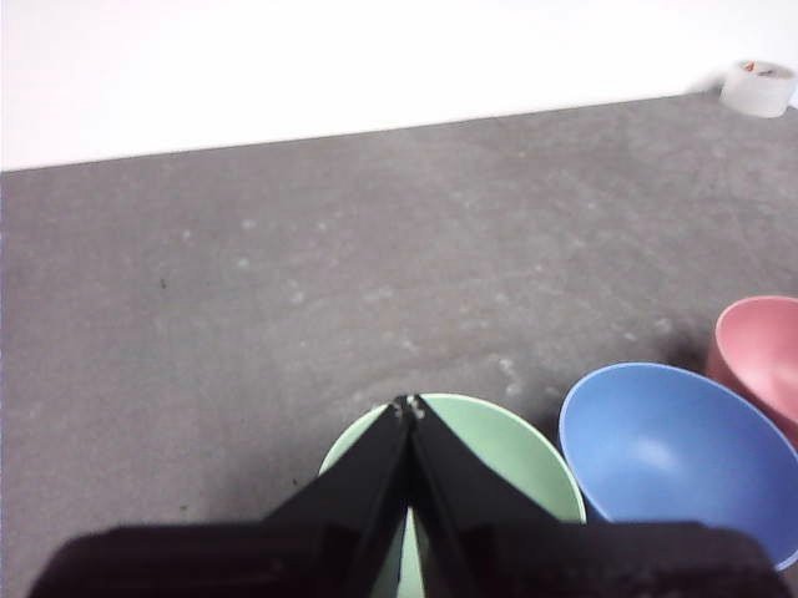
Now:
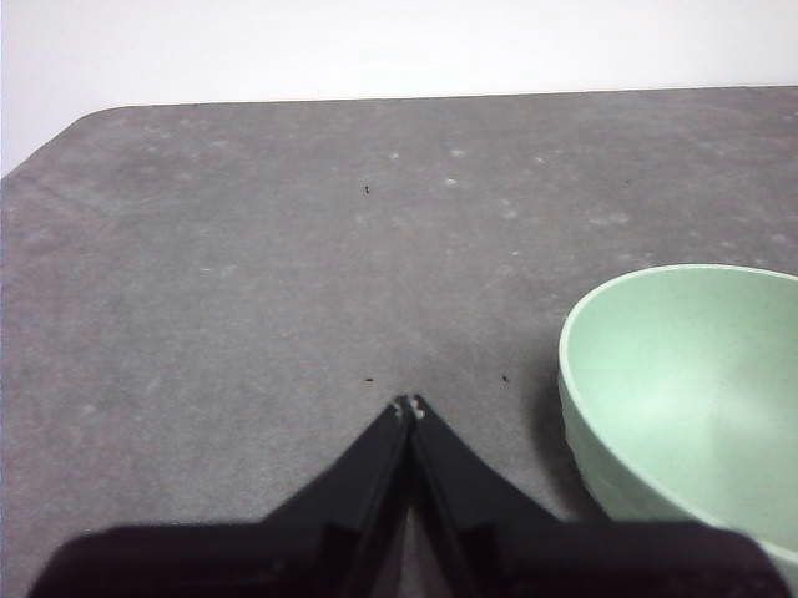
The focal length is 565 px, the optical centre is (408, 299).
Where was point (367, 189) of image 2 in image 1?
[163, 284]
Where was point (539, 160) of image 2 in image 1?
[322, 226]
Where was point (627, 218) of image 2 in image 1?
[392, 291]
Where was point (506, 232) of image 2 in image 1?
[294, 320]
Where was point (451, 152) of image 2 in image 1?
[242, 224]
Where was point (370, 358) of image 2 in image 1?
[183, 485]
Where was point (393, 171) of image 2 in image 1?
[187, 256]
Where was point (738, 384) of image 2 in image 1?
hidden
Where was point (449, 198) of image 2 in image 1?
[243, 285]
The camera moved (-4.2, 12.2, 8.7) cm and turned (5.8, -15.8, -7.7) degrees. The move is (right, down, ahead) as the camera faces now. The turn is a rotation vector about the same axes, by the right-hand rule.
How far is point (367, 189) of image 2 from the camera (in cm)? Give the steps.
Match in image 1: (163, 284)
Lens distortion: small
With the camera's turn undone = (163, 284) rotated by (-5.8, 15.8, 7.7) degrees = (332, 320)
Parallax in y = 320 − 189 = 131 px
Pixels from centre = 320 − 299 = 21 px
Depth = (focal length × move down − pixels from centre × move ahead) / parallax = (565 × 12.2 − 21 × 8.7) / 131 = (6893 − 182.7) / 131 = 6710.3 / 131 = 51.2 cm
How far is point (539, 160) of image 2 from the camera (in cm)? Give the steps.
Match in image 1: (322, 226)
Lens distortion: small
With the camera's turn undone = (322, 226) rotated by (-5.8, 15.8, 7.7) degrees = (485, 284)
Parallax in y = 284 − 160 = 124 px
Pixels from centre = 284 − 299 = -15 px
Depth = (focal length × move down − pixels from centre × move ahead) / parallax = (565 × 12.2 − (-15) × 8.7) / 124 = (6893 − (-130.5)) / 124 = 7023.5 / 124 = 56.6 cm
